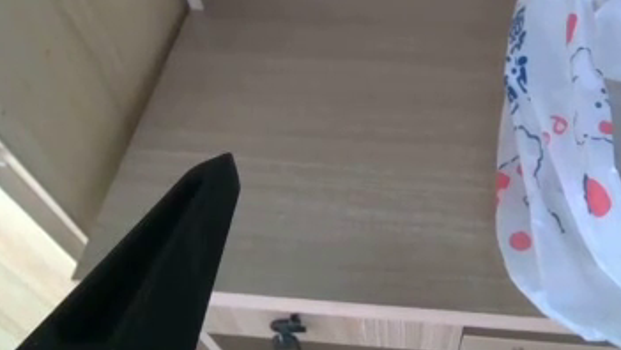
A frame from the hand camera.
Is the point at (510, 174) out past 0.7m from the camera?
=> No.
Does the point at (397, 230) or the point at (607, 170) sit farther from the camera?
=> point at (397, 230)
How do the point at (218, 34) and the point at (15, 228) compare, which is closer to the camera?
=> point at (15, 228)
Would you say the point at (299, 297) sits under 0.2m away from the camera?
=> No.
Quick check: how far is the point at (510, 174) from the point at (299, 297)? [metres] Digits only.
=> 0.186
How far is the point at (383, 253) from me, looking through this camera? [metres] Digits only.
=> 0.457
